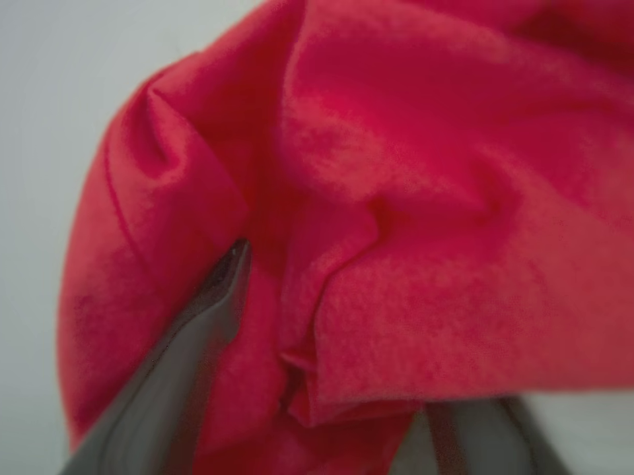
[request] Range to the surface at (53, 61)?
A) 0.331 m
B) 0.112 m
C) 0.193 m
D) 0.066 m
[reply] C
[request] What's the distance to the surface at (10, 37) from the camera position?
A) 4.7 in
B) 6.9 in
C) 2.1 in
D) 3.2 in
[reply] B
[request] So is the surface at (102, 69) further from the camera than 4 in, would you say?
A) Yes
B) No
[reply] A
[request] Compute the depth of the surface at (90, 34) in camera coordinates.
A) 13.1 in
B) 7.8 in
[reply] B
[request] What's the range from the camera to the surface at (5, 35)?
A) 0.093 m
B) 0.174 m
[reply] B
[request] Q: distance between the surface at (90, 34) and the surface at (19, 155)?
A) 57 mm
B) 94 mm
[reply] B
